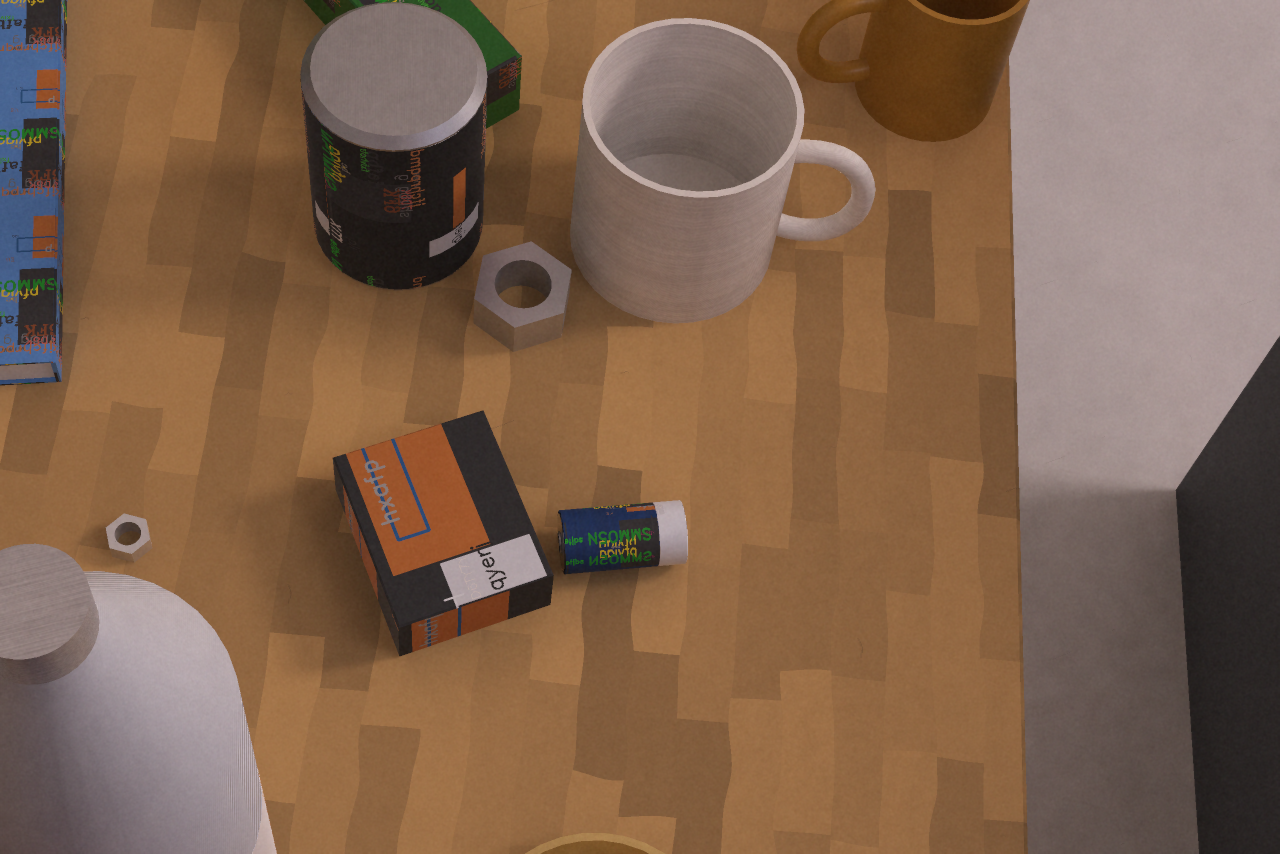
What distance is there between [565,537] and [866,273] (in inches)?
7.91

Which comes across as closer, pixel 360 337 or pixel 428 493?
pixel 428 493

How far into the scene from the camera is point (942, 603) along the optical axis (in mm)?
863

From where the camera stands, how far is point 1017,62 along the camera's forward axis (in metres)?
1.86

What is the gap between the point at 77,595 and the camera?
19.71 inches

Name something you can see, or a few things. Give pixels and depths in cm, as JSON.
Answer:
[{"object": "box", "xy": [442, 532], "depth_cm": 82.7}]

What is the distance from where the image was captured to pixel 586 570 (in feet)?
2.77

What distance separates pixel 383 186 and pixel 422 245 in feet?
0.15

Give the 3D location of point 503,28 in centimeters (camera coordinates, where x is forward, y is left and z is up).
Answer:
(98.8, 6.4, 18.7)

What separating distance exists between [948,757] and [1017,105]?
1.10 metres

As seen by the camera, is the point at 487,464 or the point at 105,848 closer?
the point at 105,848

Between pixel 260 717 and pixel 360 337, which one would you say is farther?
pixel 360 337

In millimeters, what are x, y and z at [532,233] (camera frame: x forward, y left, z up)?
(934, 48, 86)

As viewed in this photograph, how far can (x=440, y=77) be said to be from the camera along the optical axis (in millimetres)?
834

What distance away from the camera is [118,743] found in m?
0.53

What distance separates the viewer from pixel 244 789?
1.951ft

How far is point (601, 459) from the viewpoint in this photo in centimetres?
88.2

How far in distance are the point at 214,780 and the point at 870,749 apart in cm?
34.0
